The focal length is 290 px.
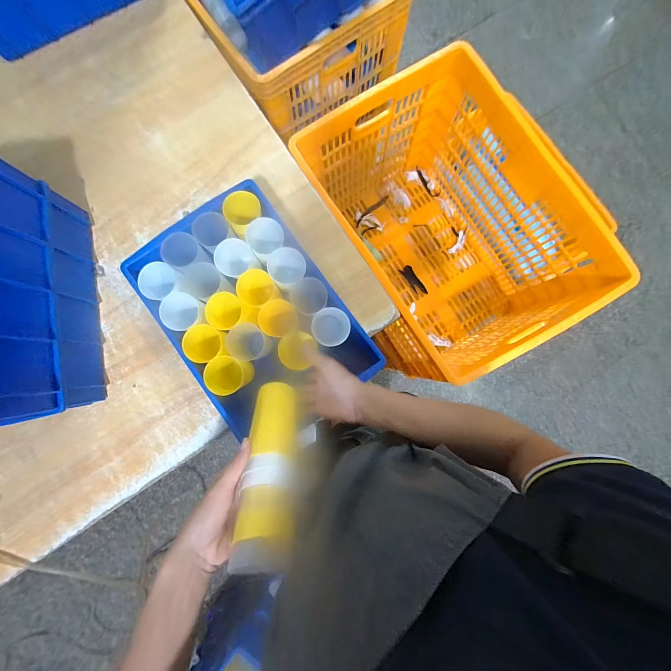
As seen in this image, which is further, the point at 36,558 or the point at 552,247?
the point at 552,247

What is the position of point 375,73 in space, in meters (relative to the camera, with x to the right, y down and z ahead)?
(0.110, -0.714, 0.791)

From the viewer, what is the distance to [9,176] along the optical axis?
43.0 cm

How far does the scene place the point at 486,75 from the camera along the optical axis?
0.620 metres

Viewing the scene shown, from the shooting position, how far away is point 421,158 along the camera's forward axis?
935mm

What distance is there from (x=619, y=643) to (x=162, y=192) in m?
0.807

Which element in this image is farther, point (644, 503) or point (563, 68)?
point (563, 68)

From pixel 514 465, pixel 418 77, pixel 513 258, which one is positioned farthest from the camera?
pixel 513 258

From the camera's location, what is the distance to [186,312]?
21.81 inches

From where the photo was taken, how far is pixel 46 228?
1.572ft

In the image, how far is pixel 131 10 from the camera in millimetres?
633

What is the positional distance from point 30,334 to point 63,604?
1415mm

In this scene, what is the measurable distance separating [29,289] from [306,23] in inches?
30.15

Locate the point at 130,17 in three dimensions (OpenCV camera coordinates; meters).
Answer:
(-0.444, -0.690, 0.631)

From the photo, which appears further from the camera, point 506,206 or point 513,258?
point 513,258

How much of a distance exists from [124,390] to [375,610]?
1.886 feet

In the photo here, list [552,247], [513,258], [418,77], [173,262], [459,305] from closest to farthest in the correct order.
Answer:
[173,262] < [418,77] < [552,247] < [513,258] < [459,305]

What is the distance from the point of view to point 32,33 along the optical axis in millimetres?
596

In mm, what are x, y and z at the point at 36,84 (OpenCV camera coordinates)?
(-619, -520, 602)

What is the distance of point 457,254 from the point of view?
975mm

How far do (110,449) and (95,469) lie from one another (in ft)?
0.143

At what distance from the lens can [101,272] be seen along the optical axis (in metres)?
0.582

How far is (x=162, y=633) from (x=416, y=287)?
933mm
